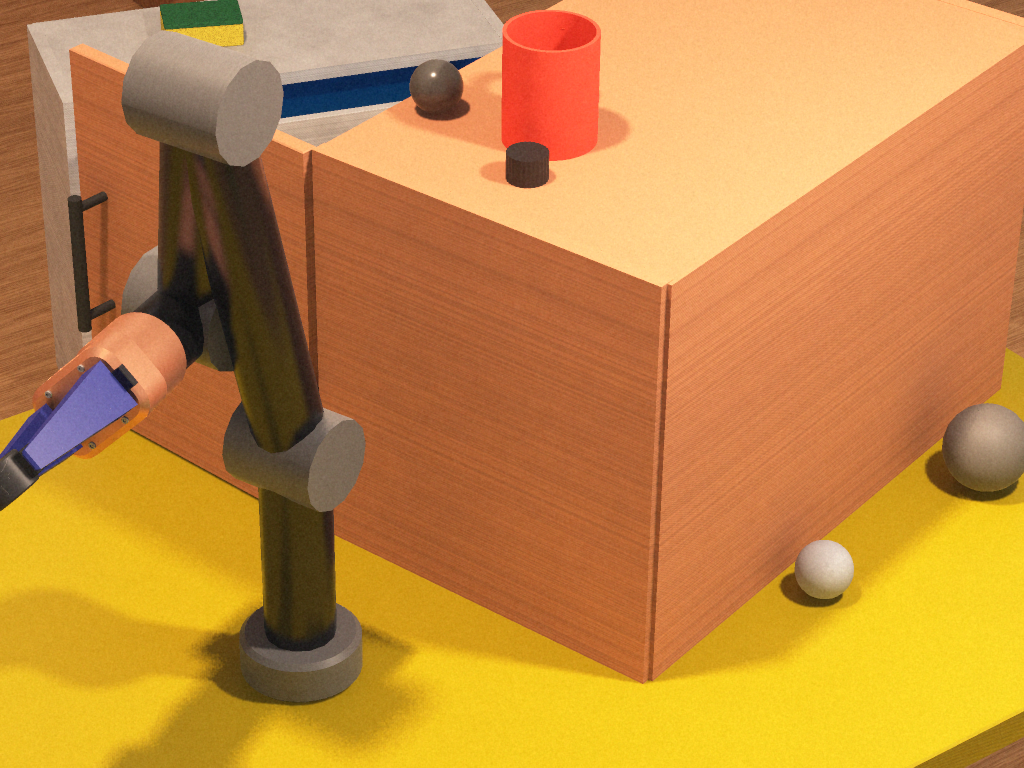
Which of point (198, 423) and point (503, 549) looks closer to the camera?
point (503, 549)

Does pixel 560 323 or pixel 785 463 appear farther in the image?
pixel 785 463

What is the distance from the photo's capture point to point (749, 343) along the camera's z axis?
6.577 feet

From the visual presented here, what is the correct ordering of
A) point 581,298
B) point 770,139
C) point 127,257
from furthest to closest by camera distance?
point 127,257
point 770,139
point 581,298

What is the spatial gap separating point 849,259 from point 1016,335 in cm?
183.1

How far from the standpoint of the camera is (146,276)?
1.891 metres

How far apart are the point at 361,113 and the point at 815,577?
138.3cm

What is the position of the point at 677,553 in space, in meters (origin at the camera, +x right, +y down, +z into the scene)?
(0.118, 0.121, 2.027)

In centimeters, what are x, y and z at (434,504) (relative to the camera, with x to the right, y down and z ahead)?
(-5.8, 9.0, 212.3)

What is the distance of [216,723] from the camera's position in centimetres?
201.9

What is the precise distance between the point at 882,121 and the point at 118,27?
162.6 cm

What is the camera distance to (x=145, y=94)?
1731 millimetres

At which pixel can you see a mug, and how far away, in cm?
(551,82), 199.8 cm

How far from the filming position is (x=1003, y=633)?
2.119 metres

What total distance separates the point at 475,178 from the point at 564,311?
128mm

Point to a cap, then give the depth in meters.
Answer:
(527, 165), 1.987 meters

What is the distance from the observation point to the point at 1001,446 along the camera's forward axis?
7.320ft

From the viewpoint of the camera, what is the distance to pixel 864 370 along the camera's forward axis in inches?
85.60

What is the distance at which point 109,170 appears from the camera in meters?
2.205
